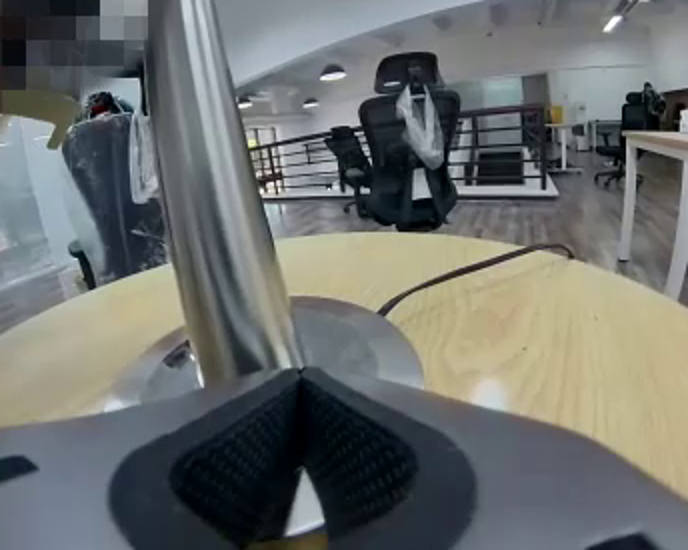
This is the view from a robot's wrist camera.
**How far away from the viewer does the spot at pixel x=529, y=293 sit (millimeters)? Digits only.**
232

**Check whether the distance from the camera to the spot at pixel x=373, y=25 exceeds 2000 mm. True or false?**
true

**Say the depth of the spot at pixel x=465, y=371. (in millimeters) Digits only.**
178

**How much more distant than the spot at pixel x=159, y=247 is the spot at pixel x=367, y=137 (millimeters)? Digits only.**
551

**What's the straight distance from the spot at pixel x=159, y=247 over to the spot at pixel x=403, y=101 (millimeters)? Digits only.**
1146

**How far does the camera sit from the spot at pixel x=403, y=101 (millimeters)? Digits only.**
1187

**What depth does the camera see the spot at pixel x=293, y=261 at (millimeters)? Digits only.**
359

